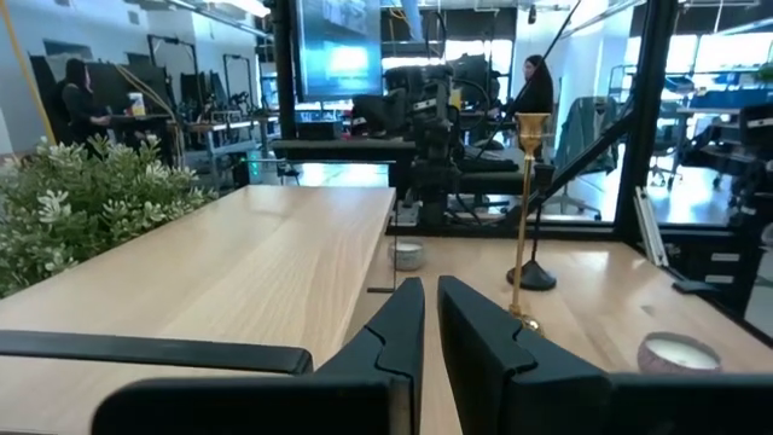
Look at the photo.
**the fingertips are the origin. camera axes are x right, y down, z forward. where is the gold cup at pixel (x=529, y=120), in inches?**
[4.9, -4.6, 10.5]

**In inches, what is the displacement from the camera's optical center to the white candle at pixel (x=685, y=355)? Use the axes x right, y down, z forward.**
[10.7, 4.9, 14.0]

